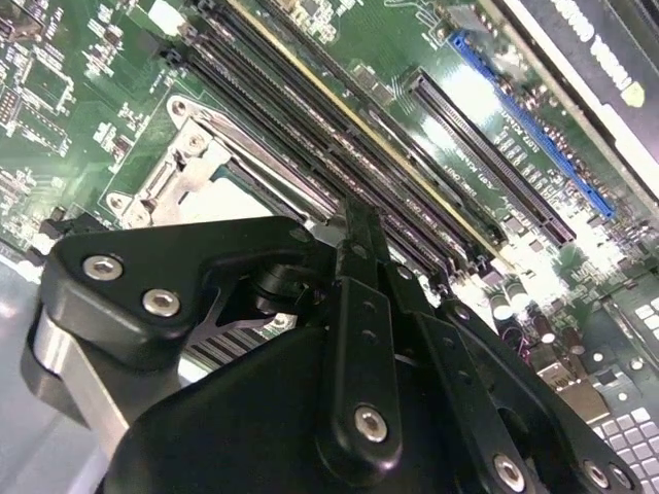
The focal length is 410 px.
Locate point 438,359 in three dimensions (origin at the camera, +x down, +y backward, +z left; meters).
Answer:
(0.024, -0.084, -0.023)

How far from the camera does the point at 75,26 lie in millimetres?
148

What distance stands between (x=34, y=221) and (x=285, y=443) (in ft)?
0.639

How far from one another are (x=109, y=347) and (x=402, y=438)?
5.2cm

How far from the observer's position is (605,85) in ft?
0.256

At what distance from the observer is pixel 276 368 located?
0.241 feet

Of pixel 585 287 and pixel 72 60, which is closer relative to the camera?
pixel 72 60

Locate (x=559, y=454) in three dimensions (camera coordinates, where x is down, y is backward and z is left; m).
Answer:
(0.042, -0.081, -0.046)

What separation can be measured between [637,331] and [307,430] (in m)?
0.163

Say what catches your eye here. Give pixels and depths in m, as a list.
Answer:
- cpu (243, 201): 0.169 m

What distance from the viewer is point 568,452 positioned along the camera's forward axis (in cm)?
7.9

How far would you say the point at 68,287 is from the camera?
0.067 m

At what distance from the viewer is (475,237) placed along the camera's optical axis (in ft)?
0.545

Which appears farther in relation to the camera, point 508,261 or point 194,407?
point 508,261

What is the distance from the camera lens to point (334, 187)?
168 mm

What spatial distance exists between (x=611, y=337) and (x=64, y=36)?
0.852 feet

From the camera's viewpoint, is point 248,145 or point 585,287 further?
point 585,287

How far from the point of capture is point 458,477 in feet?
0.215
